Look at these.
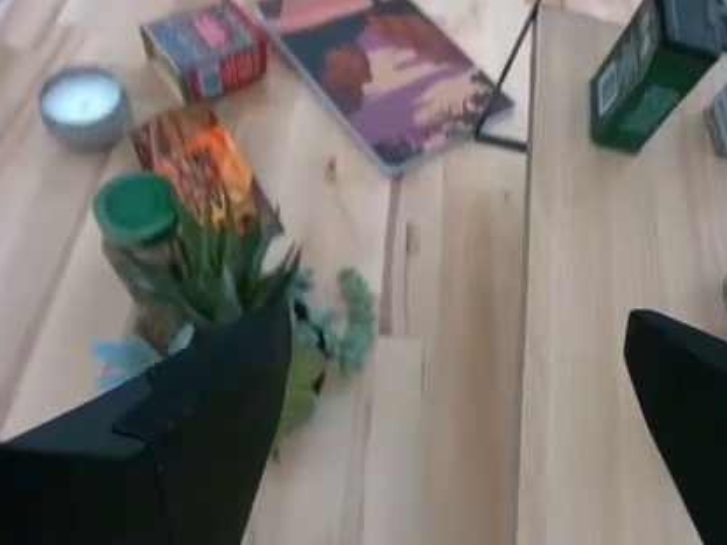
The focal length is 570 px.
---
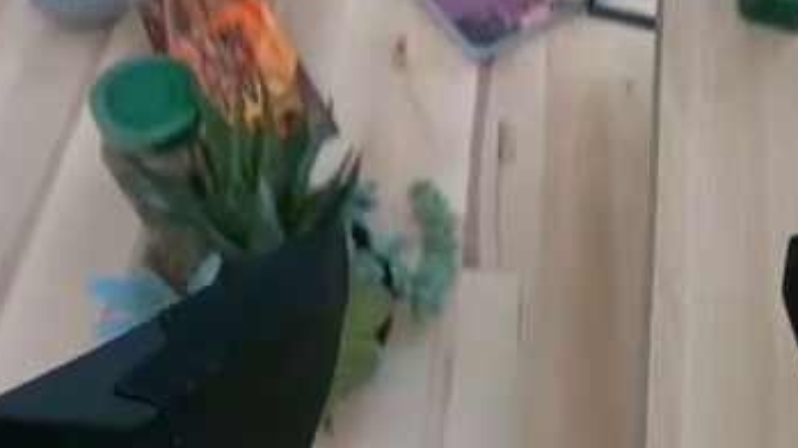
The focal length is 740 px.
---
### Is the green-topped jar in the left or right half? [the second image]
left

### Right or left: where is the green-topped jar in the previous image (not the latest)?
left

